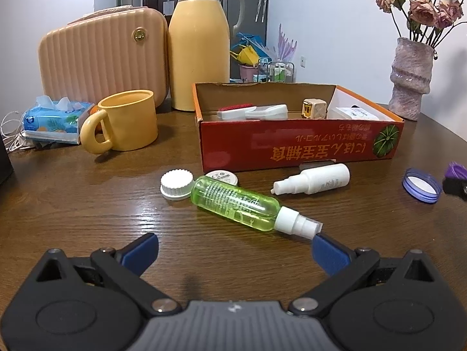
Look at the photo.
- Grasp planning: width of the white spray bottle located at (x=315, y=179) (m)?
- 0.029 m, roughly.
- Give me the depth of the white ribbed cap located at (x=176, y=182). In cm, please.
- About 26.5 cm from the camera.
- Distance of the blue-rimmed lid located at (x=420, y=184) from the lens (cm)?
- Somewhere near 29.2 cm.
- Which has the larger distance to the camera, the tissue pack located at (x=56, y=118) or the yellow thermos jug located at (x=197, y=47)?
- That would be the yellow thermos jug.
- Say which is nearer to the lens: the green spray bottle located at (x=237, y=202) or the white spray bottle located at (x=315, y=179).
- It's the green spray bottle.
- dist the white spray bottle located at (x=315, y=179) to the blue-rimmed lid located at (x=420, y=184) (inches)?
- roughly 7.8 in
